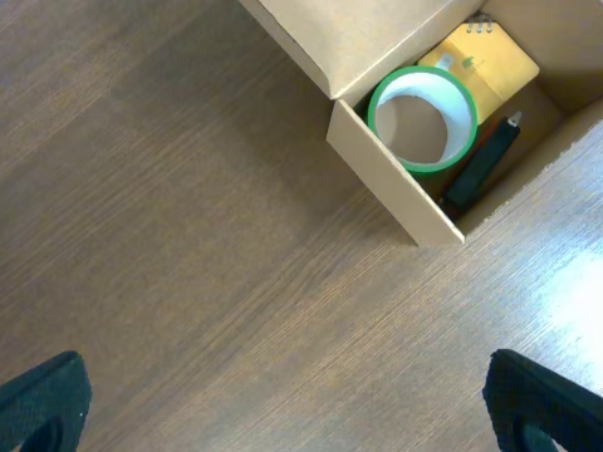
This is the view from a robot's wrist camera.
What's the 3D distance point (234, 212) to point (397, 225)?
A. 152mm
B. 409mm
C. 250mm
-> A
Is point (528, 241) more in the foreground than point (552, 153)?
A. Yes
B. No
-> B
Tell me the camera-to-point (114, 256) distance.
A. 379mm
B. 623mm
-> A
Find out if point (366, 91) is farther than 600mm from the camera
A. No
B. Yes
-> A
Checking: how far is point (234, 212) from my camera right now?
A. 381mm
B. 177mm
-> A
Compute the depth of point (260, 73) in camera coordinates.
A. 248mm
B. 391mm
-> B
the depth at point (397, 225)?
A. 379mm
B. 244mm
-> A
